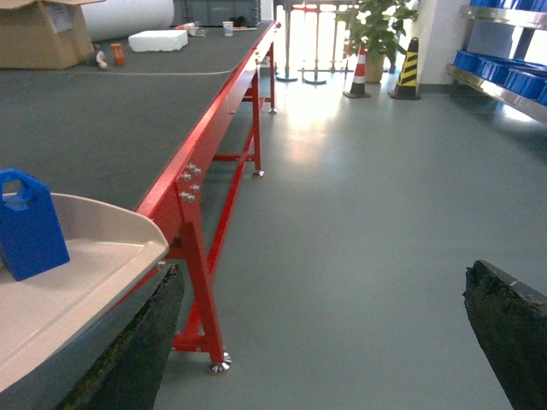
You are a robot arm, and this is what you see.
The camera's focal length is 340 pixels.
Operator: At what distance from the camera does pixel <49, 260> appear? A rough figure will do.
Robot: 31 cm or so.
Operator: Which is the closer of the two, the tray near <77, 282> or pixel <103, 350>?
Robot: Pixel <103, 350> is nearer.
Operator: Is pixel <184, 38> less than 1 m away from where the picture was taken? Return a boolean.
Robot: false
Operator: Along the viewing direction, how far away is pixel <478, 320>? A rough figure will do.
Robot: Depth: 10 cm.
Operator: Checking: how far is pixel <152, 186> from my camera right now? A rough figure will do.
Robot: Somewhere near 63 cm.
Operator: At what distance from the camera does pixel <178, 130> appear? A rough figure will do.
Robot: Estimated at 86 cm.
